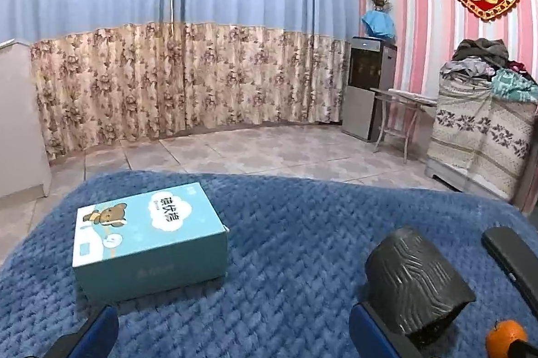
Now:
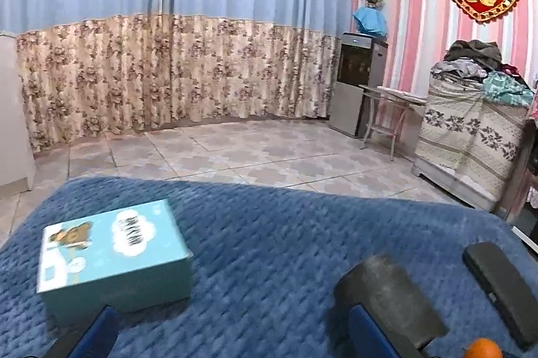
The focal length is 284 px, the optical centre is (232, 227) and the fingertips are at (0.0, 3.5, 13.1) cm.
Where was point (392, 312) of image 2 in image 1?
[423, 280]
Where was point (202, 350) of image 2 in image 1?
[240, 325]
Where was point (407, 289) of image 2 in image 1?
[435, 260]
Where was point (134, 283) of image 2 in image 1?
[171, 258]
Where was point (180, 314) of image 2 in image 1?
[217, 291]
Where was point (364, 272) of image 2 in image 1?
[393, 243]
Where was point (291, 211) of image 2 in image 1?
[316, 198]
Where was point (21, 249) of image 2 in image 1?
[48, 236]
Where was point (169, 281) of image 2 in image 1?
[206, 256]
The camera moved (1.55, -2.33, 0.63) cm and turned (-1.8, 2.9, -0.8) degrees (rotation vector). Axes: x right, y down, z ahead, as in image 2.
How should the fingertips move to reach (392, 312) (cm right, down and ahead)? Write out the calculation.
Same point in image 1: (423, 280)
Lens distortion: too large to triangulate
Depth ~ 15.0 cm
Right of the camera ~ 10.0 cm
Down from the camera ~ 5.3 cm
Offset = (right, down, depth) - fingertips = (10.0, 5.3, 15.0) - (0.0, 3.5, 13.1) = (10.0, 1.8, 1.9) cm
Between the fingers? no
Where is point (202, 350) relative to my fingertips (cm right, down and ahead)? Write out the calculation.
Same point in image 1: (240, 325)
Lens distortion: too large to triangulate
Depth ~ 18.0 cm
Right of the camera ~ -2.0 cm
Down from the camera ~ 8.4 cm
Offset = (right, down, depth) - fingertips = (-2.0, 8.4, 18.0) - (0.0, 3.5, 13.1) = (-2.0, 4.9, 4.9) cm
Between the fingers? no
